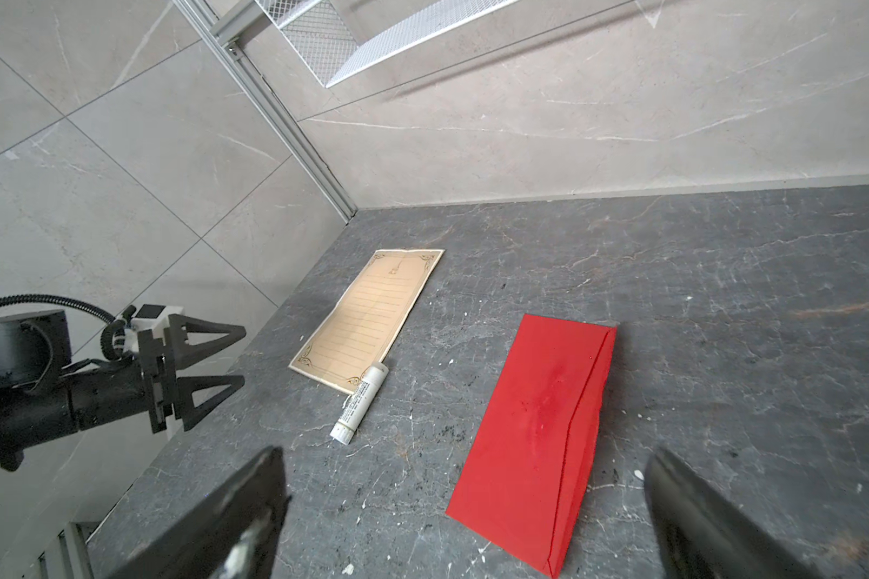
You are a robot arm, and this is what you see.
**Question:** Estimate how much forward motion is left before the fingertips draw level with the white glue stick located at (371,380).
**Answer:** 29.7 centimeters

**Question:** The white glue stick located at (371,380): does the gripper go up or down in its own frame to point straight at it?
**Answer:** down

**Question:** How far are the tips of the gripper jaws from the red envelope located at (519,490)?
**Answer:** 28.4 centimeters

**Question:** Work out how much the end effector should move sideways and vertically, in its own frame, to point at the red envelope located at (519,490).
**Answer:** 5.1 centimeters right, then 24.0 centimeters down

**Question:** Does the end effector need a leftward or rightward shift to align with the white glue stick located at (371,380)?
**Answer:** left

